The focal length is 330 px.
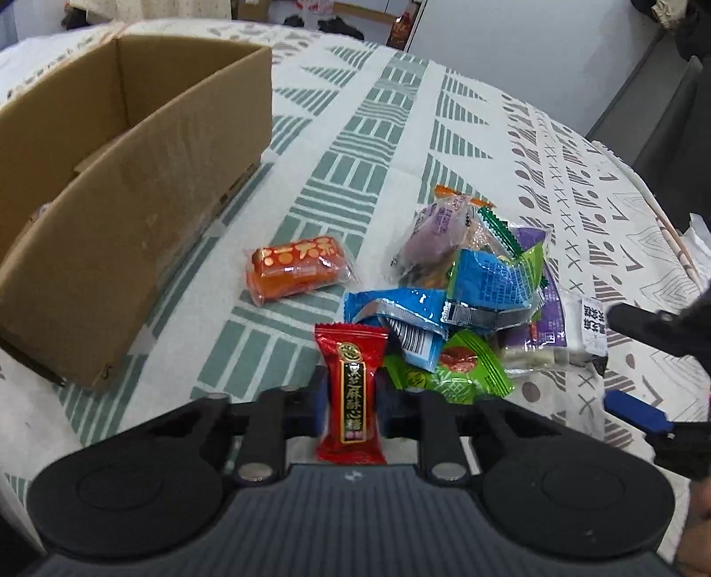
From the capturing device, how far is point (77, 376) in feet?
0.336

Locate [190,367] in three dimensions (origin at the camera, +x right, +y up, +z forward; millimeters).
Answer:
(-83, -37, 153)

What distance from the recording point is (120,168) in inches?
3.66

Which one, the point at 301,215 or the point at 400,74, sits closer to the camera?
the point at 301,215

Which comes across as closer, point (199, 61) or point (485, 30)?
point (199, 61)

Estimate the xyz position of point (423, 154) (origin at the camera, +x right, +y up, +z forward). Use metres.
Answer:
(0.067, 0.132, 0.285)

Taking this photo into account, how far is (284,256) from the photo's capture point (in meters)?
0.172

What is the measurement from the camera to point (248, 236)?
19.9 centimetres

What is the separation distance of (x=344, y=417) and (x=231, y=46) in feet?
0.719

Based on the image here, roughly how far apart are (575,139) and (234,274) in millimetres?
553

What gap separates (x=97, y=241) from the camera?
94 mm

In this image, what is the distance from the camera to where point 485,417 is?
80 millimetres

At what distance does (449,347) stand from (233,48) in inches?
8.57

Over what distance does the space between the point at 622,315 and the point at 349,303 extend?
0.484 ft

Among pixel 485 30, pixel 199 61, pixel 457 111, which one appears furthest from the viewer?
pixel 485 30

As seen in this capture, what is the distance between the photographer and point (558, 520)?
3.9 centimetres

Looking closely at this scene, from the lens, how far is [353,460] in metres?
0.125

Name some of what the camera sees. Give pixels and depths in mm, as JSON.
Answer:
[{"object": "purple bun", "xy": [440, 231], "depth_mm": 178}, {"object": "orange packet", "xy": [296, 269], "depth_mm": 173}, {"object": "green packet", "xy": [462, 371], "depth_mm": 151}, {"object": "red candy bar", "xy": [351, 391], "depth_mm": 129}, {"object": "open cardboard box", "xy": [133, 178], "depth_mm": 103}]
